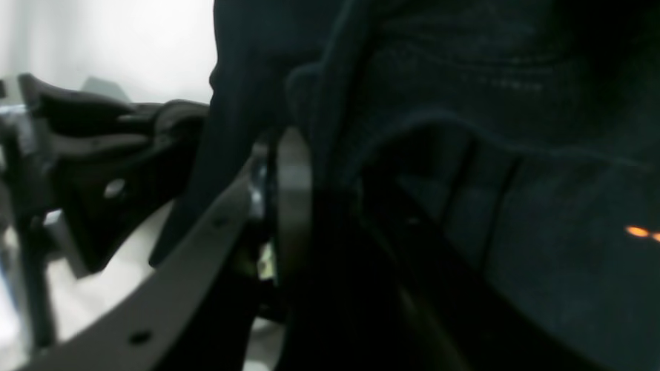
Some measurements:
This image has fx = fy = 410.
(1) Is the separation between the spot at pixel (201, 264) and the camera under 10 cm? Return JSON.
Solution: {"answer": true}
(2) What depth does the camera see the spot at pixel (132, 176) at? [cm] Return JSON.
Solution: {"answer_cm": 17.5}
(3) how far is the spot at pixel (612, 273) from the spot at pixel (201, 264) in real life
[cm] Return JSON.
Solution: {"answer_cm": 16.2}
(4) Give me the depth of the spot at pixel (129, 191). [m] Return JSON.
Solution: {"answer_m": 0.177}
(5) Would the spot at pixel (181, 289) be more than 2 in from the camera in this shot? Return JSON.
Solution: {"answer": true}
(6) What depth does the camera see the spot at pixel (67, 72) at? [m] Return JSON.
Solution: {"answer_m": 0.229}
